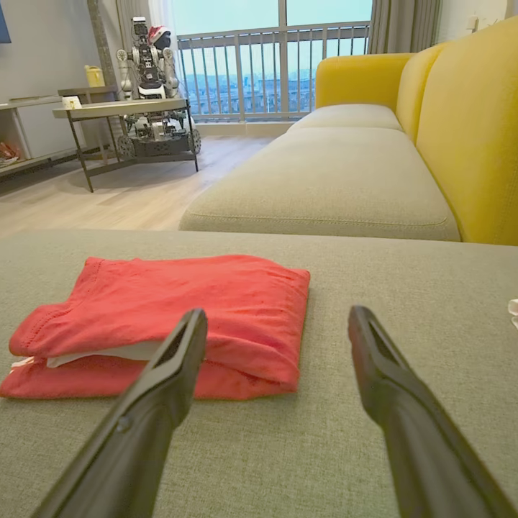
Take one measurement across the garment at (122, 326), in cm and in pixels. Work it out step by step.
Real size ≈ 20.6 cm
Edge pixels: (19, 326), (302, 327)
Size in pixels = √((302 − 19)² + (327 − 326)²) = 283 px
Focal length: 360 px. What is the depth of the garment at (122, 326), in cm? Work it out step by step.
Depth = focal length × real size / size in pixels = 360 × 20.6 / 283 = 26.2 cm
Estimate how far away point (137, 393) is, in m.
0.077
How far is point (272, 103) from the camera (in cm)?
375.9
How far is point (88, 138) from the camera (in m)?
2.798
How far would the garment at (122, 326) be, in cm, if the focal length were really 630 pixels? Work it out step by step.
Depth = focal length × real size / size in pixels = 630 × 20.6 / 283 = 45.9 cm
